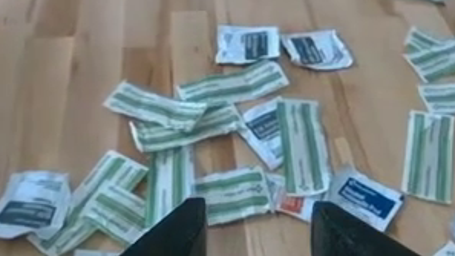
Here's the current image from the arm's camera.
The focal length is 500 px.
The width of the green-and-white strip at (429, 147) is 0.04 metres.
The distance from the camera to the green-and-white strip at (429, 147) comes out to 0.38 metres.
